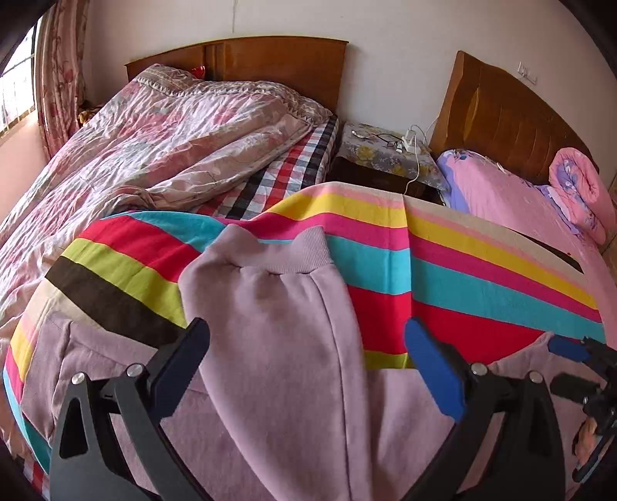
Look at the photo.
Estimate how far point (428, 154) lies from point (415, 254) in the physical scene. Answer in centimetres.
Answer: 107.9
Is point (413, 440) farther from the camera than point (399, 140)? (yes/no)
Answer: No
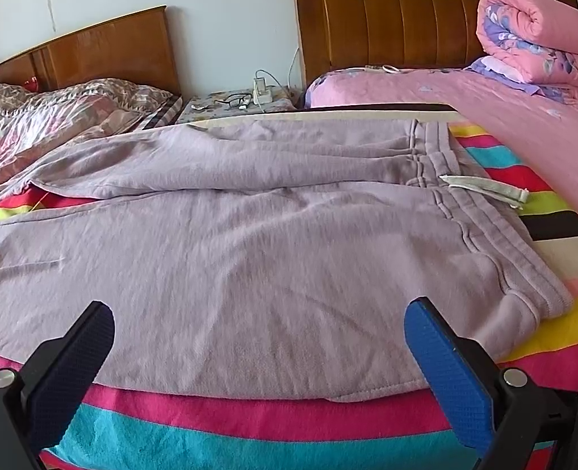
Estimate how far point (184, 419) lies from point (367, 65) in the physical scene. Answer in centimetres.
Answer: 159.5
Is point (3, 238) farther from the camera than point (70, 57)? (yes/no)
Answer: No
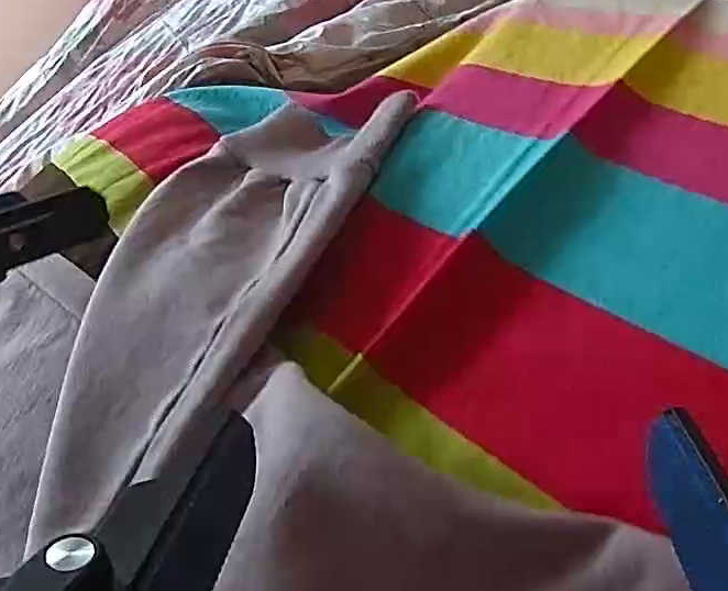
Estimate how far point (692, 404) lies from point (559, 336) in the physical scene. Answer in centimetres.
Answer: 5.9
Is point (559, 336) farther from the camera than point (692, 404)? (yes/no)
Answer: Yes
